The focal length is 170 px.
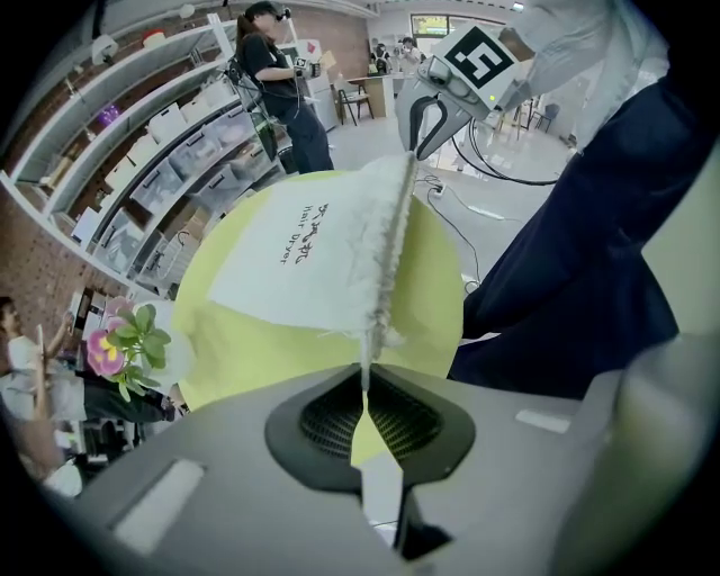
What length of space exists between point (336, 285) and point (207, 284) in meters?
0.247

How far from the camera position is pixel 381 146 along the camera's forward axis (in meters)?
1.687

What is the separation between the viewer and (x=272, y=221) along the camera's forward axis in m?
0.263

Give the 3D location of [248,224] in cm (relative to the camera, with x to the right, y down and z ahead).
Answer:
(-21.9, -11.1, 27.8)

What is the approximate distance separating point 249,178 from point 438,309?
6.606 ft

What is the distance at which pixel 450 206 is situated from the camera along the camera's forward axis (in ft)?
3.636

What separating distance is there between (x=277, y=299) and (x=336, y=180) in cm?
21.8

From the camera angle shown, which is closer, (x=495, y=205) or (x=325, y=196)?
(x=325, y=196)

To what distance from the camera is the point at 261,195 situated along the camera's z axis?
318mm

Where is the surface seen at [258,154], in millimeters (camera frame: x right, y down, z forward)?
(-1010, -1236, 1253)

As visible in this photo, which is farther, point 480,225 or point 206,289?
point 480,225

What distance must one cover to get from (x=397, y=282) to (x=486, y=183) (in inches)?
67.98

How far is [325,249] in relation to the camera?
202 mm

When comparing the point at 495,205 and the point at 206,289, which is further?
the point at 495,205

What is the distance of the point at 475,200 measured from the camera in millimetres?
1126

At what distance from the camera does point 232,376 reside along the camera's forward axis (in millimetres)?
172

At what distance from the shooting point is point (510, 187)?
1.178m
